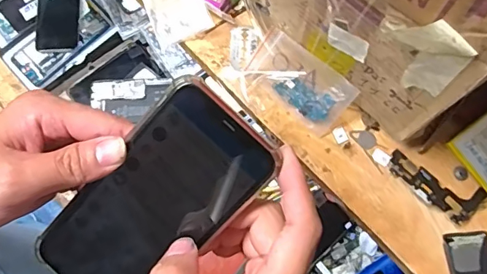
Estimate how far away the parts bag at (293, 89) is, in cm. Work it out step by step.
Edges: (252, 56), (338, 119)
Actual size ≈ 8.1 cm
Apparent size = sqrt((338 - 252)^2 + (119 - 56)^2) = 107 px
Focal length ≈ 470 px
Depth = focal length * actual size / apparent size = 470 * 8.1 / 107 = 35.6 cm
